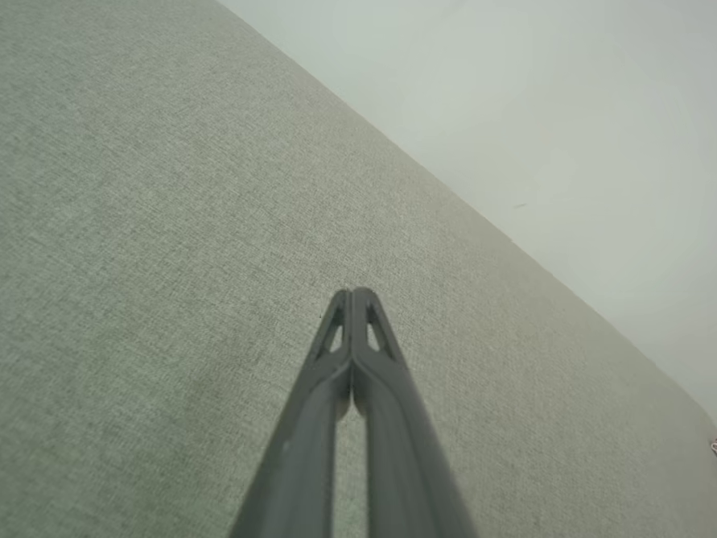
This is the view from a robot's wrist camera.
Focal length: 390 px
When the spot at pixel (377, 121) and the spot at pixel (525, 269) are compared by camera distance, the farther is the spot at pixel (377, 121).
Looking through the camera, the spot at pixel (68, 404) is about 12 cm away.
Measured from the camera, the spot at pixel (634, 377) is 44 cm away.
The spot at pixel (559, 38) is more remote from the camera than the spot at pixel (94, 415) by 39 cm.
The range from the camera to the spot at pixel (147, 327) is 15 cm.
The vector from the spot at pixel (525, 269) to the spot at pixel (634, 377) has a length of 18 cm.
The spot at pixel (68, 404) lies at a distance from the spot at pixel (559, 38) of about 63 cm.
